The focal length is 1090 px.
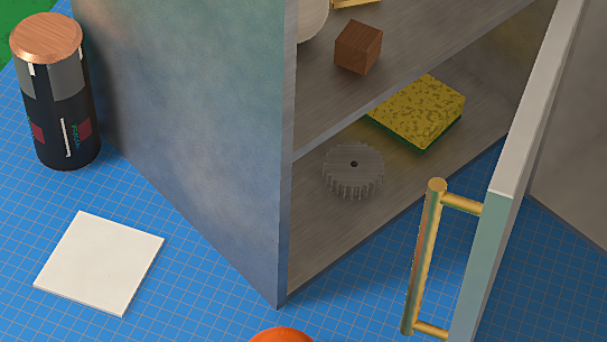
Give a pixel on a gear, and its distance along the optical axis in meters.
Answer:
(353, 169), 0.864 meters

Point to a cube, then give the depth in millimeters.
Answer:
(357,47), 702 millimeters

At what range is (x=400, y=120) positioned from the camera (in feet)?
2.901

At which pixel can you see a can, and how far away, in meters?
(56, 90), 0.804 meters

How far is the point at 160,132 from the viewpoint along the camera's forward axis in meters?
0.803

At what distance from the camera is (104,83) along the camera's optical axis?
2.758ft

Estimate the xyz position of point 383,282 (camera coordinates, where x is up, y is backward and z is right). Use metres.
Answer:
(-0.084, -0.829, 0.061)

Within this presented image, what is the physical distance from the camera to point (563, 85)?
2.550ft

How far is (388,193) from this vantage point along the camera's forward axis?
869mm

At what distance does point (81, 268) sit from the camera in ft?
2.701

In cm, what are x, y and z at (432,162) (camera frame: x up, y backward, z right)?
(0.7, -89.1, 10.6)

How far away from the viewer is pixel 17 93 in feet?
3.068

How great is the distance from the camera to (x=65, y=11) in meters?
1.000
